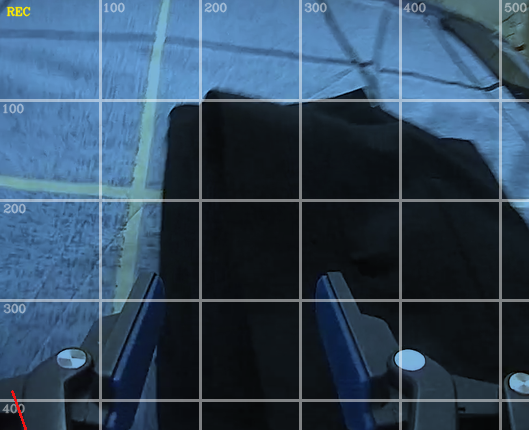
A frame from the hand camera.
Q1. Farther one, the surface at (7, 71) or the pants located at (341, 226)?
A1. The surface at (7, 71).

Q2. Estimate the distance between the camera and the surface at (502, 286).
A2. 169 millimeters.

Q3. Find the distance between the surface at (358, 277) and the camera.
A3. 153 millimeters.

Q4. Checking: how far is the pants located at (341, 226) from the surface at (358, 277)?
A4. 24 millimeters.

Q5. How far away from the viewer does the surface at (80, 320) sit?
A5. 139 millimeters.

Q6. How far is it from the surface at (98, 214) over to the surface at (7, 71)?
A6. 140 millimeters.

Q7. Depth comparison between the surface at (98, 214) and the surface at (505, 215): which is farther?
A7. The surface at (505, 215).

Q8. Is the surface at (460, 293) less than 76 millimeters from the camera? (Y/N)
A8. N.

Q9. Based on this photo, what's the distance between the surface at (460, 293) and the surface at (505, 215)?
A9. 79 millimeters.

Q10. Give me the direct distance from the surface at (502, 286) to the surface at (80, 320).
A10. 188 millimeters.

